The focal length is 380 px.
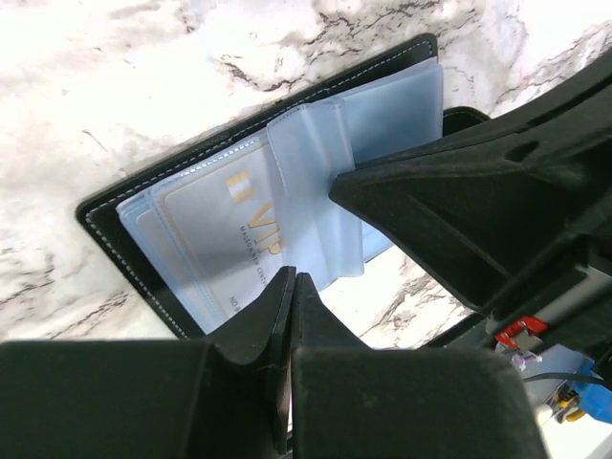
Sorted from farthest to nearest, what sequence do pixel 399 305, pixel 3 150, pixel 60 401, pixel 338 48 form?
pixel 399 305 > pixel 338 48 > pixel 3 150 > pixel 60 401

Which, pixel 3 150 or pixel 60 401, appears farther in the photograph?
pixel 3 150

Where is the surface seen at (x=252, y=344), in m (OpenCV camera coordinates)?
(-0.011, 0.022, 0.076)

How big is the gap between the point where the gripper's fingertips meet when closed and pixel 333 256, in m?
0.044

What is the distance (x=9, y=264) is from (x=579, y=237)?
6.94 inches

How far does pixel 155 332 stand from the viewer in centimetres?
16.5

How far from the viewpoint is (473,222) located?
0.130 m

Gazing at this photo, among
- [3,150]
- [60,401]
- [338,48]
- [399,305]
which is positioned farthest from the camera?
[399,305]

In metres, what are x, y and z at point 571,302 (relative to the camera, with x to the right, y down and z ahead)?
(0.079, 0.021, 0.111)

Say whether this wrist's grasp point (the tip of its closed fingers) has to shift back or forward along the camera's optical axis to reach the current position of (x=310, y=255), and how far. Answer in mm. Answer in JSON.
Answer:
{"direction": "forward", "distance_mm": 29}

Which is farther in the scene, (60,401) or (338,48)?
(338,48)

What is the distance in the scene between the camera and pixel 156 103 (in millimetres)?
122

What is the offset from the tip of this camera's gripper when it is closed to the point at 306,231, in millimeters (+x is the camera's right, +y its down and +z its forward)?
(5, -20, 20)

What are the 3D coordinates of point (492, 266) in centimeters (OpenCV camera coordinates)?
(6.5, 1.1, 13.1)

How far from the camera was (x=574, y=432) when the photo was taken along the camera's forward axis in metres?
1.111

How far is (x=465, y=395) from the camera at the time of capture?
0.099ft

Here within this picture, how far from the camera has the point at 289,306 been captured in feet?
0.341

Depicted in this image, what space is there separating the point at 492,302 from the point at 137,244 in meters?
0.131

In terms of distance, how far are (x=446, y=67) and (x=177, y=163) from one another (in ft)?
0.437

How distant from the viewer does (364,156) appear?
166mm

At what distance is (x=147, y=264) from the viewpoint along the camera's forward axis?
14.0cm

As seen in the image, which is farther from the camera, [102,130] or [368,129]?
[368,129]

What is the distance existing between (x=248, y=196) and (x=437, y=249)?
3.02 inches

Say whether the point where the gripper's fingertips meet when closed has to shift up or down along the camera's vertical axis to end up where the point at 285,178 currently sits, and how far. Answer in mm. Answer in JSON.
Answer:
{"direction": "up", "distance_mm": 41}

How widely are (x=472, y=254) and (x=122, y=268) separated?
129mm

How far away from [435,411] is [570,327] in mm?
112

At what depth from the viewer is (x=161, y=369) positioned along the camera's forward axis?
3.2cm
